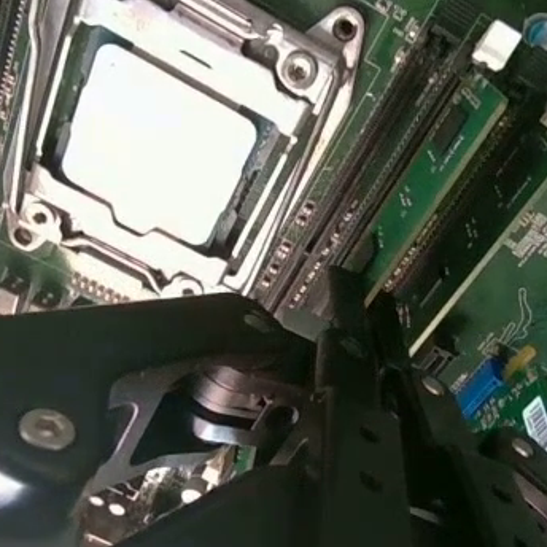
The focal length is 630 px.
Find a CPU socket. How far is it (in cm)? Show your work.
Pixel: (178, 124)
Endpoints: (22, 104), (317, 165)
Apparent size = √((317 - 22)² + (165 - 104)²) = 301 px
Physical size ≈ 7.8 cm
Depth = focal length × physical size / apparent size = 630 × 7.8 / 301 = 16.3 cm
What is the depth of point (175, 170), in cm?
16.4
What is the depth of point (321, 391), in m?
0.106
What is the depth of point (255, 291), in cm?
18.7
